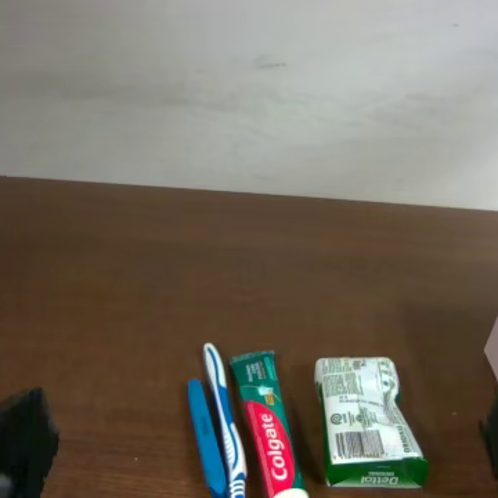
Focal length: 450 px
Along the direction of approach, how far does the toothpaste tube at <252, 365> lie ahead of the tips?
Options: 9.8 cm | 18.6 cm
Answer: 18.6 cm
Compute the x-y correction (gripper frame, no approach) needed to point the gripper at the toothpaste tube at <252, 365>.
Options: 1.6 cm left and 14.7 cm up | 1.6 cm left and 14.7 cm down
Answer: 1.6 cm left and 14.7 cm down
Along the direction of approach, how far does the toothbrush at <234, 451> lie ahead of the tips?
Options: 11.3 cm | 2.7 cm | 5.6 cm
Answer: 11.3 cm
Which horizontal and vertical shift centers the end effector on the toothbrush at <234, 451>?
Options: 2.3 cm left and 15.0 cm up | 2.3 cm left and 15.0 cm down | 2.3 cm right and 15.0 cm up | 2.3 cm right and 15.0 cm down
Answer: 2.3 cm left and 15.0 cm down
